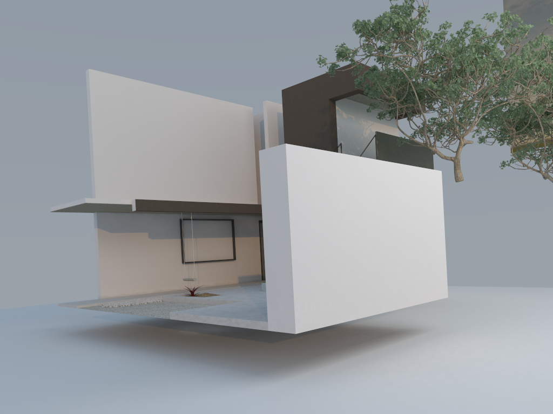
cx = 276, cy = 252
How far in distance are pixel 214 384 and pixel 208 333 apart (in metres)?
3.95

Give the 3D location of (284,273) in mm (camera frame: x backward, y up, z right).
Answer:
(-5989, -265, 98)

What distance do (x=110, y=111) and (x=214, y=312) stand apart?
748 cm

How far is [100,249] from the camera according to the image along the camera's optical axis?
1203cm

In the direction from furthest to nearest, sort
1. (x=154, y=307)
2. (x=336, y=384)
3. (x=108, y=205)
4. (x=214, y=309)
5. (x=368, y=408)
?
(x=108, y=205), (x=154, y=307), (x=214, y=309), (x=336, y=384), (x=368, y=408)

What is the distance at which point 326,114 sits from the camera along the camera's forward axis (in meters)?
13.2

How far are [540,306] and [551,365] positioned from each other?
597 cm

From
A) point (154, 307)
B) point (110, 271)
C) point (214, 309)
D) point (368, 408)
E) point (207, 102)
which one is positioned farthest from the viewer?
point (207, 102)

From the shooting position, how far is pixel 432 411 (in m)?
4.76

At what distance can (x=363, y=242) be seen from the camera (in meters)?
6.99

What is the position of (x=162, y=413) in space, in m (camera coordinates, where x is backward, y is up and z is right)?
(-5.11, -1.74, -1.22)

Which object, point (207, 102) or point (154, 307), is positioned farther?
point (207, 102)

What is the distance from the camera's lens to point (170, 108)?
1364 cm

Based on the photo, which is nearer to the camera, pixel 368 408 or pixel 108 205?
pixel 368 408

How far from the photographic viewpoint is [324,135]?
1326 centimetres

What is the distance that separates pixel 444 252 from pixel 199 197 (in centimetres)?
784

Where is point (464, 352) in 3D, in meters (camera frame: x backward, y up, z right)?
(-7.15, -1.52, 2.82)

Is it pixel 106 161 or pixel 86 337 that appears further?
pixel 106 161

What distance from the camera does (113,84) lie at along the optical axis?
1244 centimetres

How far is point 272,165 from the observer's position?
19.9 ft

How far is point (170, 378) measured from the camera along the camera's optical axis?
657 cm

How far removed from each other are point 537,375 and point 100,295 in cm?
983

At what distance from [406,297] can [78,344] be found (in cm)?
644
